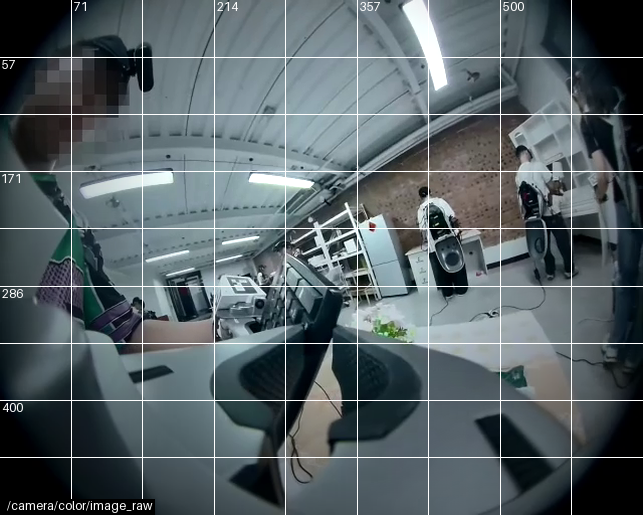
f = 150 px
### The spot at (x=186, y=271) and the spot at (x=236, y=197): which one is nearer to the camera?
spot at (x=236, y=197)

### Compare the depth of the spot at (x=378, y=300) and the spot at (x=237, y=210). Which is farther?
spot at (x=237, y=210)

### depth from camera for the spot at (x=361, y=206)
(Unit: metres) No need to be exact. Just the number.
3.3

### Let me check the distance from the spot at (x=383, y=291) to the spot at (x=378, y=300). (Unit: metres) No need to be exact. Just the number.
0.2

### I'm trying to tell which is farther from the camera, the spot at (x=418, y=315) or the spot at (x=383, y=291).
spot at (x=383, y=291)

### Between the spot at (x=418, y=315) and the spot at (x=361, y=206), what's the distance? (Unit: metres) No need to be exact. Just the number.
2.4

